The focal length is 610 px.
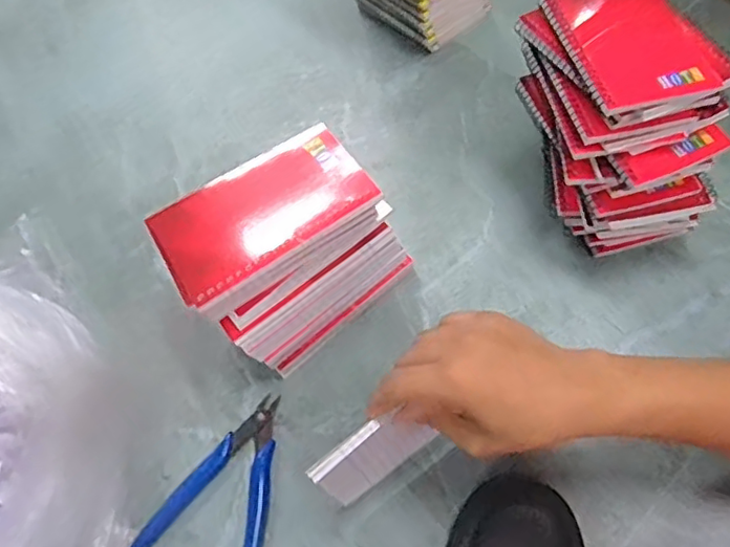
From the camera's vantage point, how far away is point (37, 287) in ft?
1.851

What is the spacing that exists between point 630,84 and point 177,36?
1.881 feet

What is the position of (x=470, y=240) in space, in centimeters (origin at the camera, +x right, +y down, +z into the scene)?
(9.1, -2.9, 51.4)

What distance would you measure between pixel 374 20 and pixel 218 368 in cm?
41.4

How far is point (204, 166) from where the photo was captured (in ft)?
2.052

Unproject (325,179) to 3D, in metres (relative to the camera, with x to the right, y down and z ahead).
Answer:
(-0.025, -0.064, 0.414)

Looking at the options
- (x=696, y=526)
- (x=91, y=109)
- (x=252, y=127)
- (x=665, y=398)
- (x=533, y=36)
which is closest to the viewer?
(x=665, y=398)

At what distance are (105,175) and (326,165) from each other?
32.4cm

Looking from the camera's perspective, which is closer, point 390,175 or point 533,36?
point 533,36

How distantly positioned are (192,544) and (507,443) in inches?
9.45

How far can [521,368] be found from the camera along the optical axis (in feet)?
1.056

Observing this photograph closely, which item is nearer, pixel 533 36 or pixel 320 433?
pixel 533 36

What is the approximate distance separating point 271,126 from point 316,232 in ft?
0.877

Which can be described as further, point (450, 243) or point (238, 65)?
point (238, 65)

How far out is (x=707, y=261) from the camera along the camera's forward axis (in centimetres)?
45.3

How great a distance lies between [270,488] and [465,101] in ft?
1.277

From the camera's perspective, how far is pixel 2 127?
730 millimetres

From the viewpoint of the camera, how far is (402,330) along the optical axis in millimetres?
489

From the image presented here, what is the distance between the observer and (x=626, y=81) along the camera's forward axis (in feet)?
1.180

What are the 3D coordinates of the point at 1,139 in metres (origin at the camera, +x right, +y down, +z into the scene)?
(-0.381, -0.149, 0.718)

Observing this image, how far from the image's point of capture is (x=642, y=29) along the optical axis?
0.377 metres

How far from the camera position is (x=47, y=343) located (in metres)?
0.479

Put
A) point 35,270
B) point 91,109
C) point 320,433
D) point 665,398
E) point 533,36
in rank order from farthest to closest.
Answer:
point 91,109
point 35,270
point 320,433
point 533,36
point 665,398
